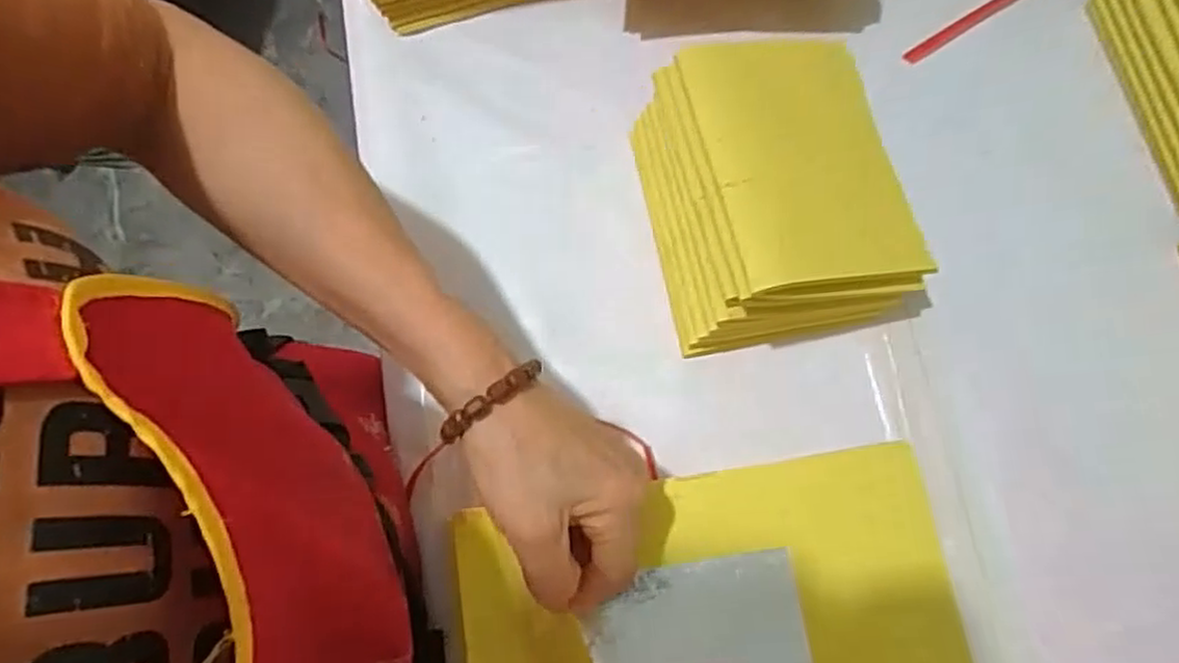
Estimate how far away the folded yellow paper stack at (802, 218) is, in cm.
42.0
